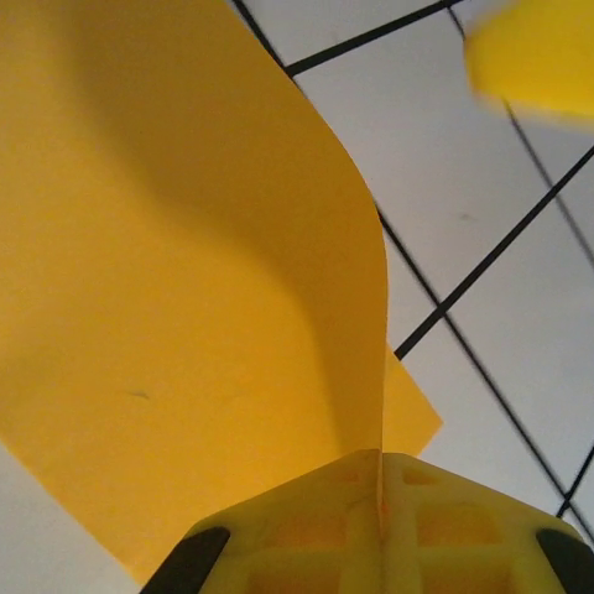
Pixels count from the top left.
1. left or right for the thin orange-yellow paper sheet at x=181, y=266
Left
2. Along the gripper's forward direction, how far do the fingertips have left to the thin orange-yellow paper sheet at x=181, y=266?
~5.7cm
